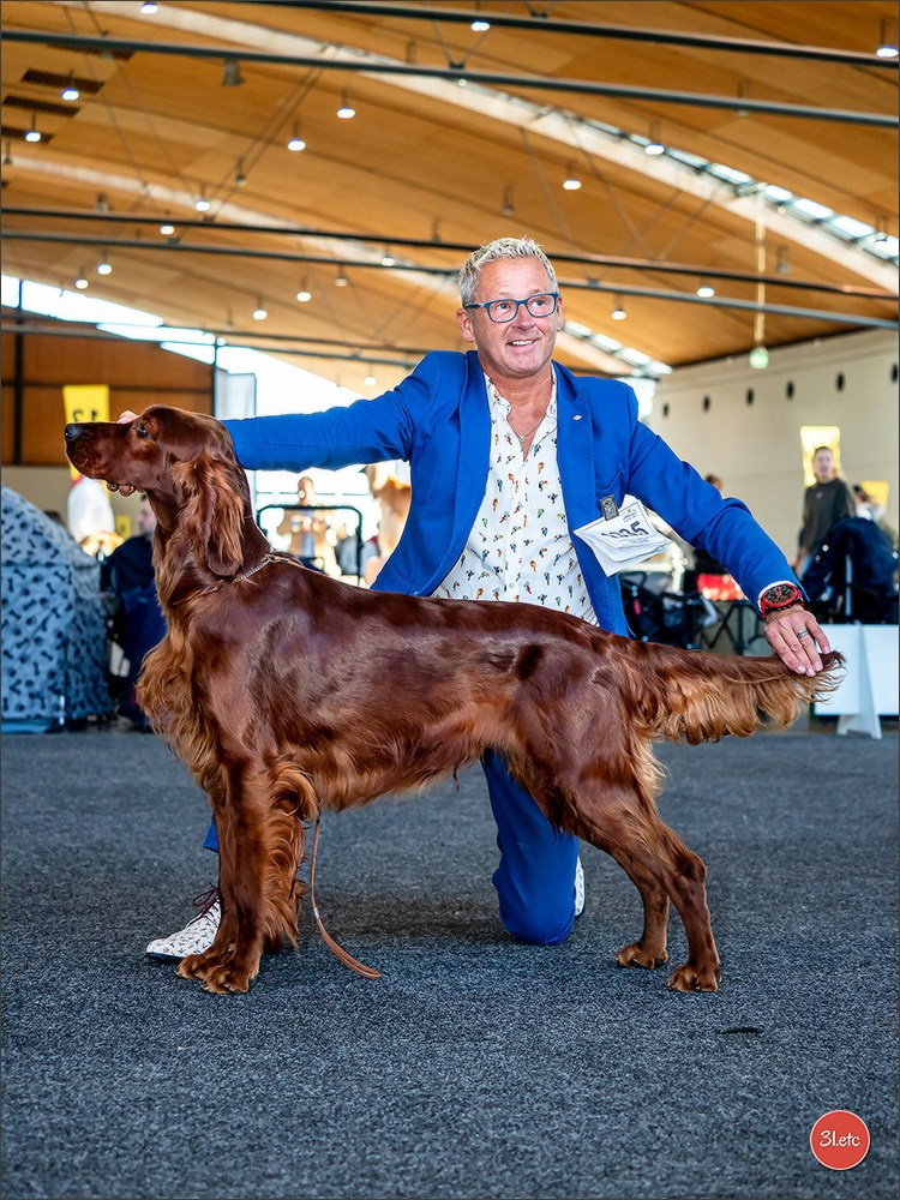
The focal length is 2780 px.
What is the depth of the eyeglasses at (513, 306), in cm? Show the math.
Edge pixels: (465, 310), (560, 297)
Actual size ≈ 16.5 cm
Size in the image = √((560 − 465)² + (310 − 297)²) = 96 px
Distance = focal length × actual size / size in the image = 2780 × 16.5 / 96 = 477.8 cm
